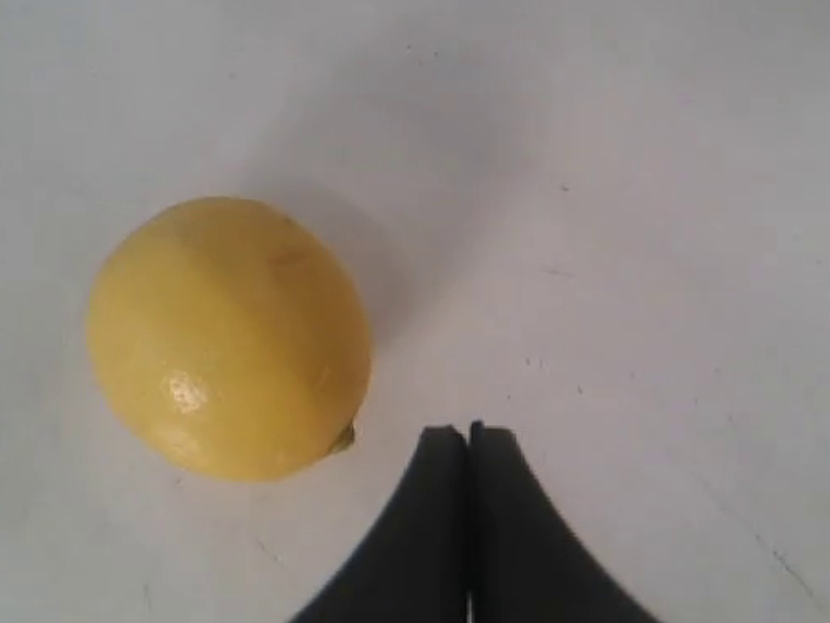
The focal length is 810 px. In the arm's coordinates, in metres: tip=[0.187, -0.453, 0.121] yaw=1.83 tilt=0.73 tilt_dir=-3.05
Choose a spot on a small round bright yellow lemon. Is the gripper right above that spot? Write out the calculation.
Small round bright yellow lemon: pixel (228, 334)
Going straight down, the gripper lands at: (406, 523)
Error right in the image ~ -0.040 m
Error up in the image ~ 0.032 m
Image right, in the arm's axes = (cos(yaw), sin(yaw)) = (cos(1.83), sin(1.83)) = (-0.256, 0.967)
Image up, in the arm's axes = (-sin(yaw), cos(yaw)) = (-0.967, -0.256)
Move = error right * image right + error up * image up = -0.040 * (-0.256, 0.967) + 0.032 * (-0.967, -0.256) = (-0.021, -0.047) m
Target = tip + move = (0.187, -0.453) + (-0.021, -0.047) = (0.166, -0.500) m
Distance to move = sqrt((-0.021)**2 + (-0.047)**2) = 0.051 m
Lined up (within 0.02 m)? 0.051 >= 0.02, so no
